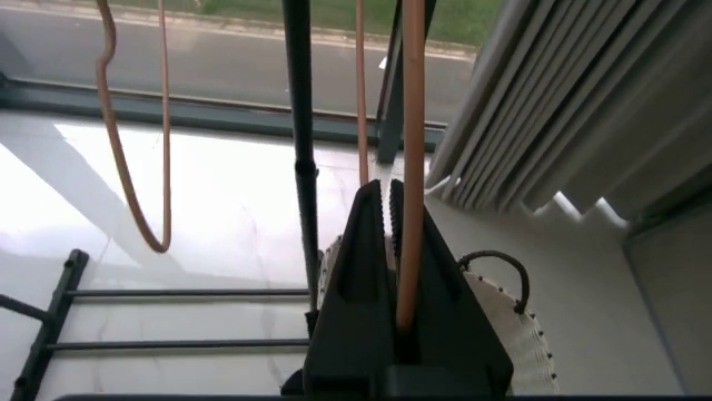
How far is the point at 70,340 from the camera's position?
3.161 feet

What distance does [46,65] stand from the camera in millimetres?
1244

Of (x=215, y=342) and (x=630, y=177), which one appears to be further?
(x=630, y=177)

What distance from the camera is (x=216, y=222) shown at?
3.829ft

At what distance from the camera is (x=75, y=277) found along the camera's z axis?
1.023m

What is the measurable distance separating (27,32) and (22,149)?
38.8 cm

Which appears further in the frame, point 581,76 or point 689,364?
point 689,364

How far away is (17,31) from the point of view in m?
1.145

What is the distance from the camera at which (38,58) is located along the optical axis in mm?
1224

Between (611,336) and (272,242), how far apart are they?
1112 millimetres

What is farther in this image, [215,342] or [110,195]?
[110,195]

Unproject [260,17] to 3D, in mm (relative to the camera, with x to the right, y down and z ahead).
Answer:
(-286, -553, 1064)

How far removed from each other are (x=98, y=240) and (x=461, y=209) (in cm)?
118.5

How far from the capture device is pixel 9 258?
3.452 ft

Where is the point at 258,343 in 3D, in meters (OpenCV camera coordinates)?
(-0.269, 0.389, 0.984)

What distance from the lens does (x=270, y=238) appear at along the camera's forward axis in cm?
115.8

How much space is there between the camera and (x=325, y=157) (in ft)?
4.334

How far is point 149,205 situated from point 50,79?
0.652 metres

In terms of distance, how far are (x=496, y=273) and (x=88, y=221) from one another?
1.318 metres

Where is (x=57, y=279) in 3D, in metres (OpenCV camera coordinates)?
(-0.882, 0.226, 1.038)

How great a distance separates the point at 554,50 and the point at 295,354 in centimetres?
101.2
